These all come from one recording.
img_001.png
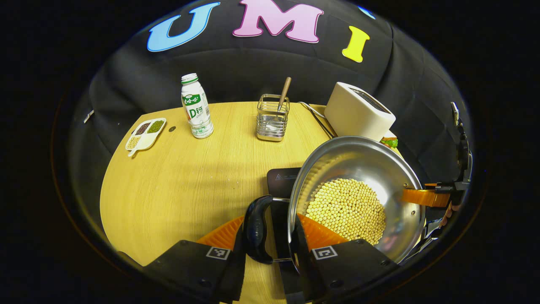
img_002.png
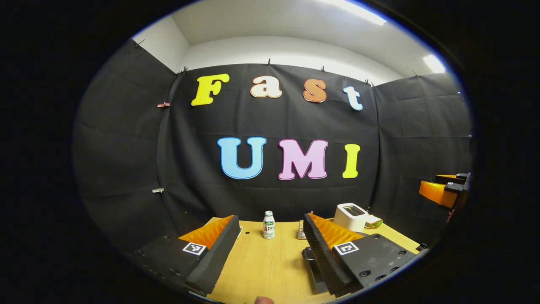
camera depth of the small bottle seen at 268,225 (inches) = 24.1
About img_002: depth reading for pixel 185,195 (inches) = 34.3
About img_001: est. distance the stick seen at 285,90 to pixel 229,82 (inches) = 12.0
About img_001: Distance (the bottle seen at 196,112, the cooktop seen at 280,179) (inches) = 10.4
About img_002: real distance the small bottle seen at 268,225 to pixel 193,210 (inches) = 25.8
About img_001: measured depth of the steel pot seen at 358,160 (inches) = 8.3
